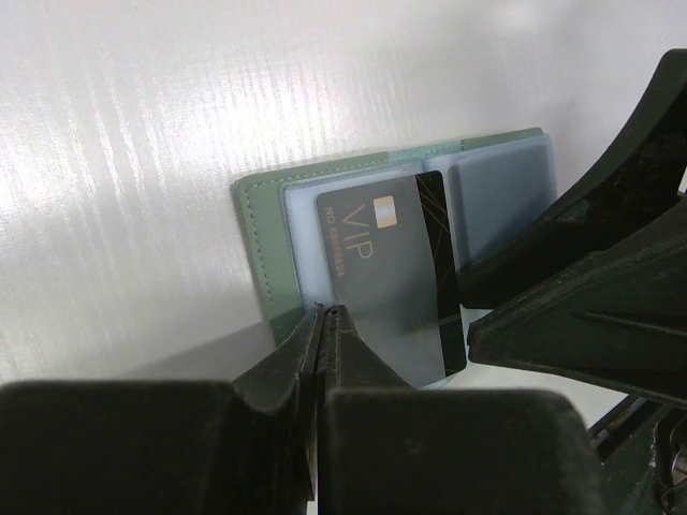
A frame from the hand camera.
(1) Distance from the jaw tips to the black VIP credit card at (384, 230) along the approach axis? Round it.
Solution: 3 cm
(2) Sighting down the gripper, is the black VIP credit card within 1 cm of that line? Return a boolean.
Solution: false
